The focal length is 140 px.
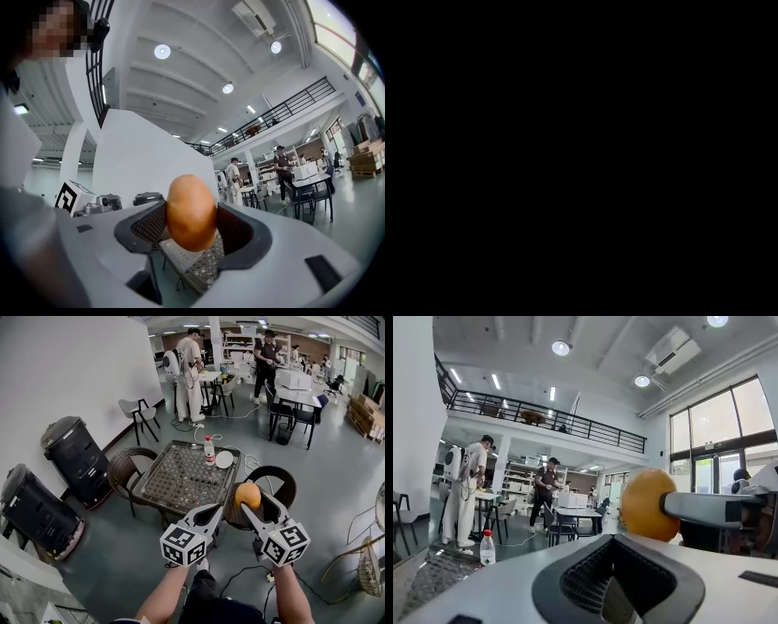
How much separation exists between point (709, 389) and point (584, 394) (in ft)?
14.386

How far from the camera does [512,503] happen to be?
2.234 meters

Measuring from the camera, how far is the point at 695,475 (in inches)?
131.22

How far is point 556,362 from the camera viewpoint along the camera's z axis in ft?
14.374

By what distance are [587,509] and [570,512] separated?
0.533 meters

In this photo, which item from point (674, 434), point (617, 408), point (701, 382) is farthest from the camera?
point (617, 408)

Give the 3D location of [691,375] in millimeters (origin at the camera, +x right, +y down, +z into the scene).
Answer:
(3133, -2959, 3069)

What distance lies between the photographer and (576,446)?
4.467 m

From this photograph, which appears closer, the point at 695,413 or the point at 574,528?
the point at 574,528

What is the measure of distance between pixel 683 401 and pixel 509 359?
6.096m

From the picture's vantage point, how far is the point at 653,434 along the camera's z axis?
5.021 m

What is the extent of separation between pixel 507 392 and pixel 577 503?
6.741 m

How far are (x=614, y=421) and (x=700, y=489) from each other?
155.57 inches

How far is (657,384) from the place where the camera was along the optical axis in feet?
13.110

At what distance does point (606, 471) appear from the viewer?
6921 millimetres

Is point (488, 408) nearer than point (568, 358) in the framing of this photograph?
Yes

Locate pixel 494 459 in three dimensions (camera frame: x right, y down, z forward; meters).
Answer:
(-4.859, -0.523, 7.112)

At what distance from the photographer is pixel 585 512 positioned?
83.82 inches

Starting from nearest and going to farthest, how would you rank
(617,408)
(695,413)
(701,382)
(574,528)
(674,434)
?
(574,528), (701,382), (695,413), (674,434), (617,408)

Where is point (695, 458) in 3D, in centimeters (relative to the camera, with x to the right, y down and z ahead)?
(322.3, -32.7, 337.1)

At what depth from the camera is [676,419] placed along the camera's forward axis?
4.292m

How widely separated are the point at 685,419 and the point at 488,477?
909.2 centimetres
